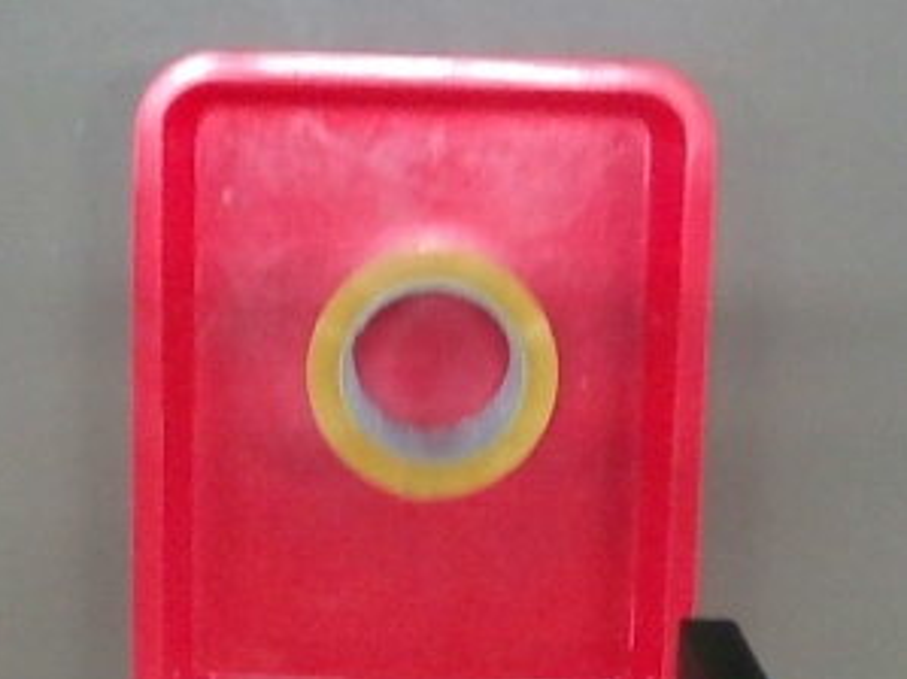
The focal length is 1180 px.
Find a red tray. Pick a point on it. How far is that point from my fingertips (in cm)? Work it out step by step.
Where the fingertips would meet: at (343, 647), depth ≈ 16.4 cm
Red tray: at (383, 571), depth ≈ 57.7 cm
Forward = object depth - fingertip depth = 57.7 - 16.4 = 41.3 cm
Right of the fingertips ≈ -0.7 cm
Down from the fingertips ≈ 11.3 cm
Straight-line distance = sqrt(forward^2 + right^2 + down^2) = sqrt(41.3^2 + (-0.7)^2 + 11.3^2) = 42.8 cm
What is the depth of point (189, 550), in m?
0.571
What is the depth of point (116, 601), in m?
0.578
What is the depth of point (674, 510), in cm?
55.3
